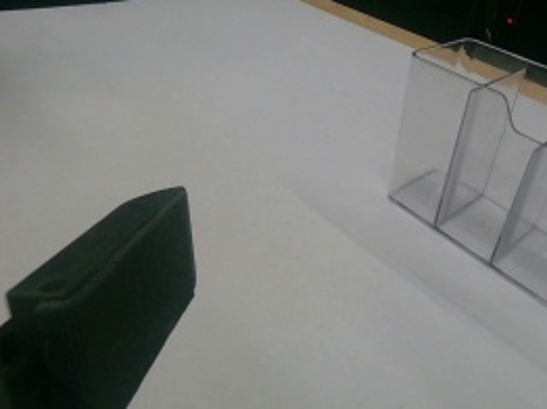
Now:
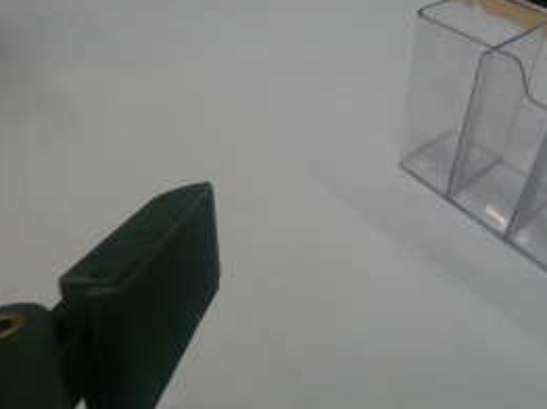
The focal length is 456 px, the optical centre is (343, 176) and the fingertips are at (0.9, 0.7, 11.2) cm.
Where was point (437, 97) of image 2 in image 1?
[427, 131]
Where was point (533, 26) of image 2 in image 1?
[514, 69]
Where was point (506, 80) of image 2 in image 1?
[492, 114]
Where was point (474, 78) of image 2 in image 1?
[464, 111]
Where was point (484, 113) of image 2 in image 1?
[471, 146]
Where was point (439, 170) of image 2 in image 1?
[427, 202]
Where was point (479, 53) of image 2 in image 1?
[468, 89]
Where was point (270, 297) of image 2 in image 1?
[264, 314]
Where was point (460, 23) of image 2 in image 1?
[450, 65]
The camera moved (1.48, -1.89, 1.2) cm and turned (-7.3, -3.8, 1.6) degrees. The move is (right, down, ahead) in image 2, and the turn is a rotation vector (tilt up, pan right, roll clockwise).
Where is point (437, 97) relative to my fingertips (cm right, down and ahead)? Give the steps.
Match in image 1: (427, 131)
Lens distortion: small
With the camera's turn undone = (427, 131) rotated by (7.3, 3.8, -1.6) degrees = (459, 67)
Parallax in y = 67 - 97 = -30 px
Pixels from centre = 67 - 176 = -109 px
Depth = (focal length · move down - pixels from centre · move ahead) / parallax = (456 · (-1.89) - (-109) · 1.2) / (-30) = (-861.84 - (-130.8)) / (-30) = -731.04 / (-30) = 24.4 cm
Right of the camera = (x - centre x) · depth / focal length = (437 - 343) · 24.4 / 456 = 5.0 cm
Down from the camera = (y - centre y) · depth / focal length = (97 - 176) · 24.4 / 456 = -4.2 cm
Offset = (right, down, depth) - fingertips = (5.0, -4.2, 24.4) - (0.9, 0.7, 11.2) = (4.1, -4.9, 13.2) cm
Between the fingers? no
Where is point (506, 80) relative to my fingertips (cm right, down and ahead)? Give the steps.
Match in image 1: (492, 114)
Lens distortion: small
With the camera's turn undone = (492, 114) rotated by (7.3, 3.8, -1.6) degrees = (528, 46)
Parallax in y = 46 - 80 = -34 px
Pixels from centre = 46 - 176 = -130 px
Depth = (focal length · move down - pixels from centre · move ahead) / parallax = (456 · (-1.89) - (-130) · 1.2) / (-34) = (-861.84 - (-156)) / (-34) = -705.84 / (-34) = 20.8 cm
Right of the camera = (x - centre x) · depth / focal length = (506 - 343) · 20.8 / 456 = 7.4 cm
Down from the camera = (y - centre y) · depth / focal length = (80 - 176) · 20.8 / 456 = -4.4 cm
Offset = (right, down, depth) - fingertips = (7.4, -4.4, 20.8) - (0.9, 0.7, 11.2) = (6.5, -5.1, 9.6) cm
Between the fingers? no
